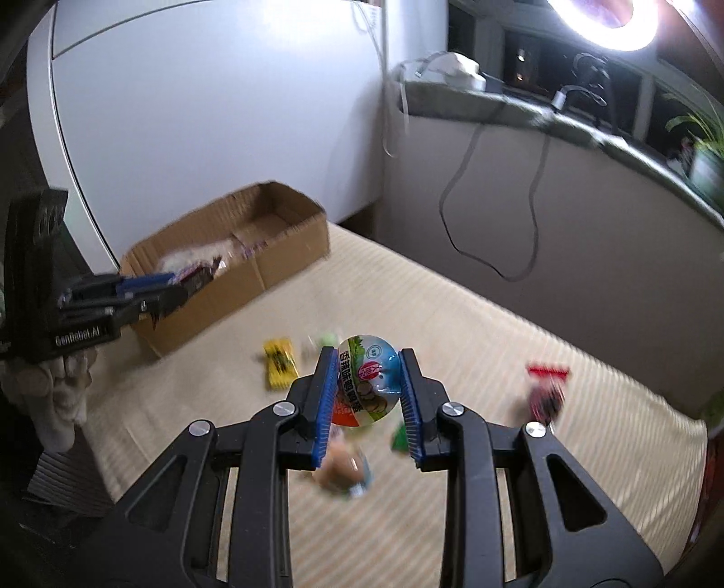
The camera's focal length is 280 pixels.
How much is the distance from pixel (416, 366) to pixel (252, 163) (mm)? Roughly is fine.
Answer: 437 mm
Can you see the yellow packet? True or false?
Answer: true
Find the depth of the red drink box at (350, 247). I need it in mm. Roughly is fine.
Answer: red drink box not found
Say which is more distant from the camera: pixel (165, 441) or pixel (571, 295).
Answer: pixel (571, 295)
Which is farther away in this picture, pixel (467, 400) or the tabletop at (498, 326)?
Answer: the tabletop at (498, 326)
